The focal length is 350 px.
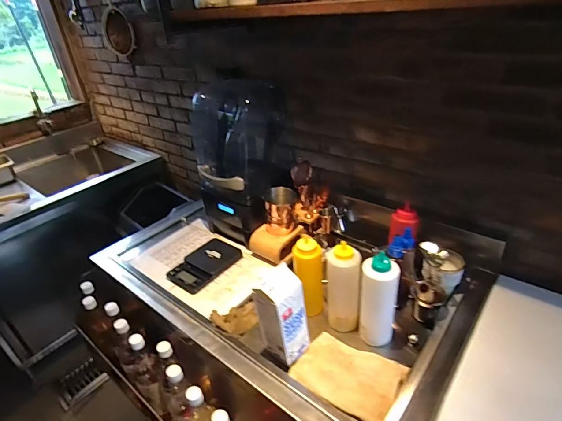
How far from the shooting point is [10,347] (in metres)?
1.46

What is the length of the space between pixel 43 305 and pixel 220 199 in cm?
112.4

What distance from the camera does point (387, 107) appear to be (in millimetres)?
942

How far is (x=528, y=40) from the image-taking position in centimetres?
64.9

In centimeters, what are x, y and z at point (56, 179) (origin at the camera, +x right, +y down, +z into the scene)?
(-120.7, -16.7, 190.1)

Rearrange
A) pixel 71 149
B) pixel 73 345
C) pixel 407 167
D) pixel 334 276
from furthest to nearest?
1. pixel 71 149
2. pixel 73 345
3. pixel 407 167
4. pixel 334 276

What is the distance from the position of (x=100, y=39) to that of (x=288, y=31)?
3.812ft

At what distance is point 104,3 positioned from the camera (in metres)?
1.42

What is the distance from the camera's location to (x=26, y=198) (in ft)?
4.78

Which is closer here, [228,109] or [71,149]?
[228,109]

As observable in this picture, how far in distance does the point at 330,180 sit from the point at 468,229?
1.391 feet

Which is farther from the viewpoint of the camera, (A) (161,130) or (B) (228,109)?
(A) (161,130)

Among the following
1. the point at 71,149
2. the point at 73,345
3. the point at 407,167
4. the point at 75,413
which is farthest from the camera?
the point at 71,149

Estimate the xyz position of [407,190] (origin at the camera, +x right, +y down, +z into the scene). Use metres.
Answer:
(0.352, -0.056, 0.987)

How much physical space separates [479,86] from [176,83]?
3.601 ft

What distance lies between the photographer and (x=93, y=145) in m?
1.93

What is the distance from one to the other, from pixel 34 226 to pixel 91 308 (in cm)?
75.9

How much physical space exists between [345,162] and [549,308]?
24.46 inches

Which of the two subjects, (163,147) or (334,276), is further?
(163,147)

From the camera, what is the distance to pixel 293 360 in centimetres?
74.1

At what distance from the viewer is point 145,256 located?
1.08 m

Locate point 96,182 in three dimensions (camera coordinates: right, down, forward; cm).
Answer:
(-85.7, -13.2, 164.6)

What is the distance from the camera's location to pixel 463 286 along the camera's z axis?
34.38 inches
